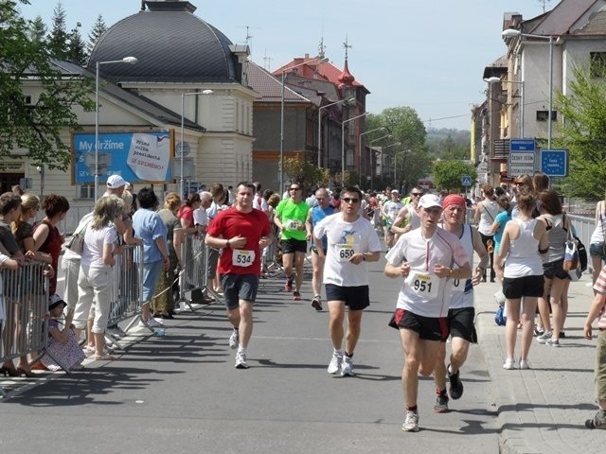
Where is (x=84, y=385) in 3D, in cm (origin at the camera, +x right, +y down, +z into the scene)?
(-194, 141, 1067)

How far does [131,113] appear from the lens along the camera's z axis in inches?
2707

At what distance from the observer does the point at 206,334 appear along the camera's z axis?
1491 cm

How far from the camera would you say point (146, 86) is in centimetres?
7956

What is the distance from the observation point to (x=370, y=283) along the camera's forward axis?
24734mm

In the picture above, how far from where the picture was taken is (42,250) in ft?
37.9

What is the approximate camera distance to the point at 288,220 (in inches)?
805

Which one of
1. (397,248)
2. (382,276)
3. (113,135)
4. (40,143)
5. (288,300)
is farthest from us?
(40,143)

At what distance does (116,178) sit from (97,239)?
4.77ft

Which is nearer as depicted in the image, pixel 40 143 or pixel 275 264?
pixel 275 264

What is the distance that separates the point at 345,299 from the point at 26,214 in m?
3.18

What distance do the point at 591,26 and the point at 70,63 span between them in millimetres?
31646

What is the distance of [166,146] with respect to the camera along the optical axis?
112ft

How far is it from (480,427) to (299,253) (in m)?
11.9

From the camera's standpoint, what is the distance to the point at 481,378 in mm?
11438

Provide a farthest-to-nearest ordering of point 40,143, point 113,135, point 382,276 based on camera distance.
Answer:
point 40,143 > point 113,135 > point 382,276

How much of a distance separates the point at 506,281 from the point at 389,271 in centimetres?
310

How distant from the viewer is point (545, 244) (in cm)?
1189

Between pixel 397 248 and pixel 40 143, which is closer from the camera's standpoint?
pixel 397 248

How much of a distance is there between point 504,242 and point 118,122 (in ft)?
194

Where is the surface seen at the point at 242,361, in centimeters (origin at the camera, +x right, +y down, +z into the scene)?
(-59, 133, 1186)

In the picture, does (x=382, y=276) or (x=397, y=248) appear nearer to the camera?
(x=397, y=248)

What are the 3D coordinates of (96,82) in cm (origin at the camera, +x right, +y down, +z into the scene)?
(-937, -654, 5444)
